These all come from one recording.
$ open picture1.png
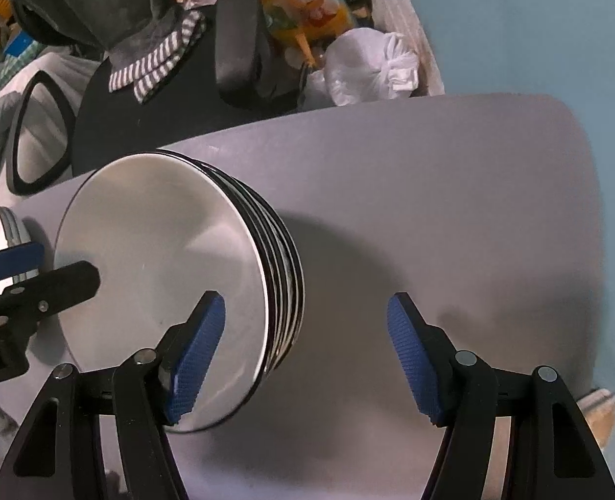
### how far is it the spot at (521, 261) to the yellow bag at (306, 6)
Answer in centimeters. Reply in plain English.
Estimated: 67.0 cm.

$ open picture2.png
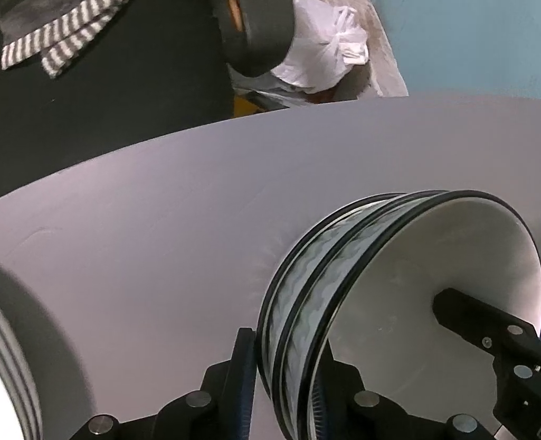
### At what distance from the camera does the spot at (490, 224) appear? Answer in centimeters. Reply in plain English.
Around 9.5 cm.

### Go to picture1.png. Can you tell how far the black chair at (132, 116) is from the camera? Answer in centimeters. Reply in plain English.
It's about 45.8 cm away.

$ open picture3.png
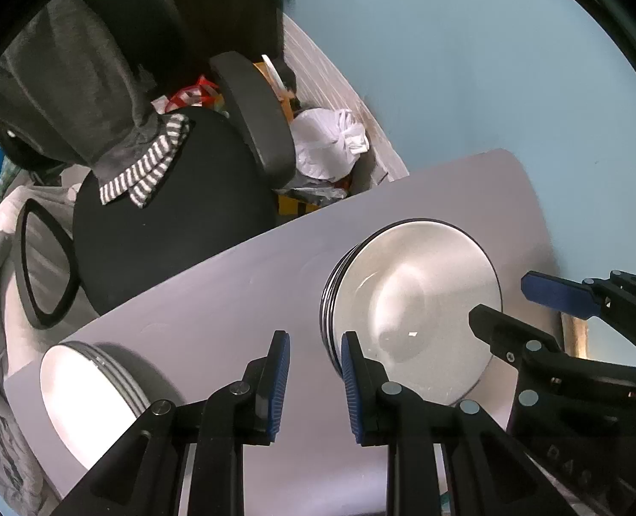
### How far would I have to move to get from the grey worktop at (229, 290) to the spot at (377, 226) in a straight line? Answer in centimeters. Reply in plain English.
About 14.2 cm apart.

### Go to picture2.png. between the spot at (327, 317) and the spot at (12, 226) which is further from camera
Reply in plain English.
That would be the spot at (12, 226).

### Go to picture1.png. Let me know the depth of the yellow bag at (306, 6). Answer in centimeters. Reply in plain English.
Maybe 51.0 cm.

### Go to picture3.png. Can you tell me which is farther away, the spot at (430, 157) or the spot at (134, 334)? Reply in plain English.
My answer is the spot at (430, 157).

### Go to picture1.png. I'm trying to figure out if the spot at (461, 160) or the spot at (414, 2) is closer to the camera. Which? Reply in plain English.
The nearer one is the spot at (461, 160).

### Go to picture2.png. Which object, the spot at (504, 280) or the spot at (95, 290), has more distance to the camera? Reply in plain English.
The spot at (95, 290), by depth.

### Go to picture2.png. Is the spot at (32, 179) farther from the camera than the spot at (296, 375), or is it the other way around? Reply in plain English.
That's the spot at (32, 179).

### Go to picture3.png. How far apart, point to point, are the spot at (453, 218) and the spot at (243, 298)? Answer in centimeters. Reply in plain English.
Estimated: 21.6 cm.

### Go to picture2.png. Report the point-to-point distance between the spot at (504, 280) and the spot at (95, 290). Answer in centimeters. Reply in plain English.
It's about 20.5 cm.

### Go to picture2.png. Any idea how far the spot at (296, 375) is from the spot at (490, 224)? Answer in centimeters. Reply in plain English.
It comes to 8.4 cm.

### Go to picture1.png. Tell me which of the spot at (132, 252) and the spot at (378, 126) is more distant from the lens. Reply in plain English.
My answer is the spot at (378, 126).

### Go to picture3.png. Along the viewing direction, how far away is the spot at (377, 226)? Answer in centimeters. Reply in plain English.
Its depth is about 22.8 cm.

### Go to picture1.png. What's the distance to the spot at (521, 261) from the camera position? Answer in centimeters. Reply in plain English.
I'd say 15.6 cm.

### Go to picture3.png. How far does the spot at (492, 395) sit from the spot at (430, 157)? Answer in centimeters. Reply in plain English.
Best guess: 41.1 cm.

